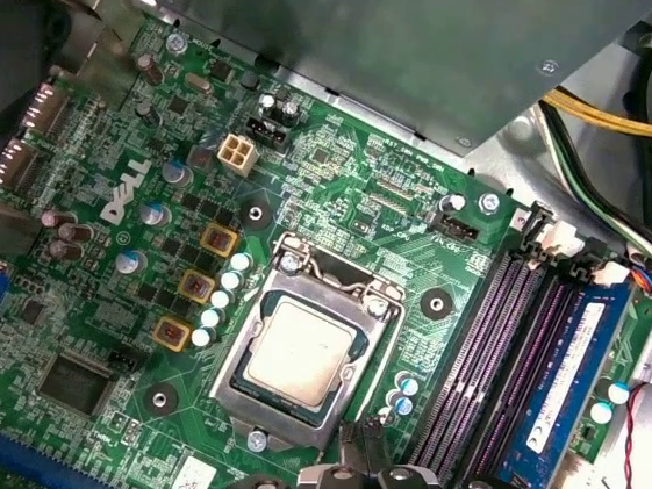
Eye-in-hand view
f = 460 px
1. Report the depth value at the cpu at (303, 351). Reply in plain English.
The cpu at (303, 351) sits about 163 mm away.
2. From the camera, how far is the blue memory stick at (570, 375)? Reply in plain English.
The camera is 148 mm from the blue memory stick at (570, 375).
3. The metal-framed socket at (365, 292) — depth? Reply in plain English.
Its depth is about 166 mm.
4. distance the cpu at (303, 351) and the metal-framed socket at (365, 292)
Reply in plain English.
About 30 mm apart.
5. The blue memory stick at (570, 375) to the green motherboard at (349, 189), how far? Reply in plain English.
About 99 mm apart.
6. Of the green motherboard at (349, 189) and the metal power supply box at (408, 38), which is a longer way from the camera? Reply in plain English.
The green motherboard, it's more distant.
